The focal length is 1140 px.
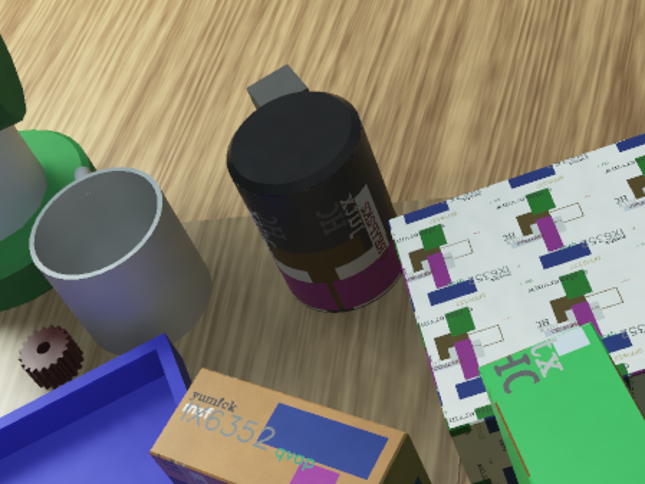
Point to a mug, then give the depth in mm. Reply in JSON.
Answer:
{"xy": [138, 282], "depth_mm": 635}

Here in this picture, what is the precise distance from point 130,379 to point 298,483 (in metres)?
0.283

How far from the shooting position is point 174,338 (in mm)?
675

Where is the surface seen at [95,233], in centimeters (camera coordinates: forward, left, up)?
(70.3, 14.0, 0.5)

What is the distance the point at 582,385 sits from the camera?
0.357 m

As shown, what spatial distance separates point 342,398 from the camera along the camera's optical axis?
0.616m

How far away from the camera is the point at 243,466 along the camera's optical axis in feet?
1.306

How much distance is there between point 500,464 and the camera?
49.5cm

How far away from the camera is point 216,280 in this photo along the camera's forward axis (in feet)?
2.292

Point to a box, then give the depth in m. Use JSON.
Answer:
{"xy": [568, 275], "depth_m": 0.502}

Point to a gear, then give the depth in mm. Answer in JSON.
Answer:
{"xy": [50, 356], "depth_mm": 671}

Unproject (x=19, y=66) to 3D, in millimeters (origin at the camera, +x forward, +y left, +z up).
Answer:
(913, 243, 140)

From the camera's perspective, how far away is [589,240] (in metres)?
0.510

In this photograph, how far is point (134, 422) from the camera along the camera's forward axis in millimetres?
643

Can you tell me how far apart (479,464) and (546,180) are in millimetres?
138
